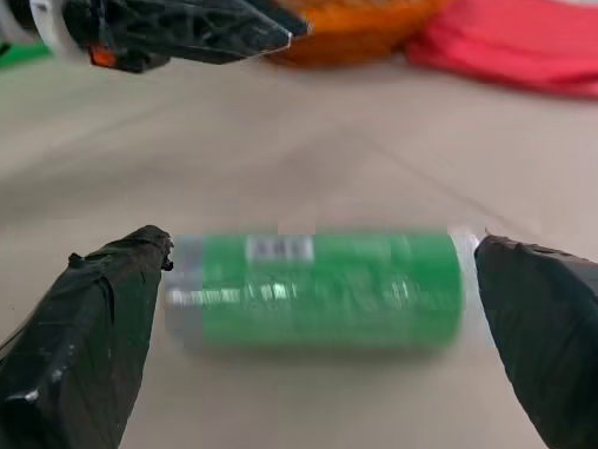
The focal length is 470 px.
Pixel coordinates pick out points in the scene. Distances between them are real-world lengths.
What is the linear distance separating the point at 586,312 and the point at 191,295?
0.518 ft

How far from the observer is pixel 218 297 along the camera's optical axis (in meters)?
0.198

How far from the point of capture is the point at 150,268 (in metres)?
0.090

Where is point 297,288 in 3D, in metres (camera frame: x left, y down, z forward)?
(0.001, 0.027, 0.198)

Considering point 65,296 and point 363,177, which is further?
point 363,177

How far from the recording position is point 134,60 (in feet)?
0.712

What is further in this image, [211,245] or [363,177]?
[363,177]

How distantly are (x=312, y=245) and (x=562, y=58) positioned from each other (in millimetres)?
346

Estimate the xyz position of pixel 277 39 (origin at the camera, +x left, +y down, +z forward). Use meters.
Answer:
(0.009, -0.075, 0.186)

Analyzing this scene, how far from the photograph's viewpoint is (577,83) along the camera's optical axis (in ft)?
1.340

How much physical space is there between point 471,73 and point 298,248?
1.065 ft

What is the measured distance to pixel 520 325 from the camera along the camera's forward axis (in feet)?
0.275

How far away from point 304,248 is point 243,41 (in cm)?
8.9

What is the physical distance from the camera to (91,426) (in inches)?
2.48

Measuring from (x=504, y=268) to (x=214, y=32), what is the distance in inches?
5.77

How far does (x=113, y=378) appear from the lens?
0.071 m

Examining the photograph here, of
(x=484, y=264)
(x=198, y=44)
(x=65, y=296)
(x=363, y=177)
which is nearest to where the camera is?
(x=65, y=296)

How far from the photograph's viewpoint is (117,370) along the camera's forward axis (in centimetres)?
7.2

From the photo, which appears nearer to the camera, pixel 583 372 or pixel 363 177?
pixel 583 372

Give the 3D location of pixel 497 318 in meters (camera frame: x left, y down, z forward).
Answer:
(-0.039, 0.018, 0.093)

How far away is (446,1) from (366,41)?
0.259ft

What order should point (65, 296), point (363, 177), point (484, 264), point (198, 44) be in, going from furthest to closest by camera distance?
point (363, 177) → point (198, 44) → point (484, 264) → point (65, 296)

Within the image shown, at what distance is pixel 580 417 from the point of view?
6.9cm
